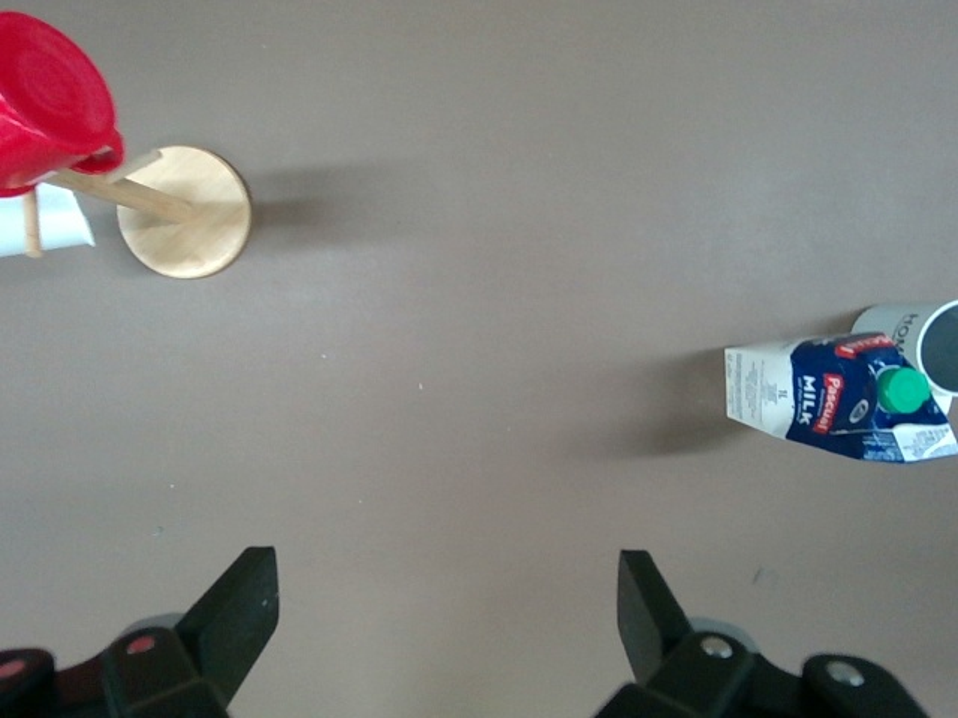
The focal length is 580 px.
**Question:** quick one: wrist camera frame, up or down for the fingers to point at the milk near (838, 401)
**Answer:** The answer is up.

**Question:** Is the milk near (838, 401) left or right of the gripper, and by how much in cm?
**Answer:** 27.1 centimetres to the right, approximately.

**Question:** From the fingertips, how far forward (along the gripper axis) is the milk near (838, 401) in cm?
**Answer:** The milk near (838, 401): 26.1 centimetres.

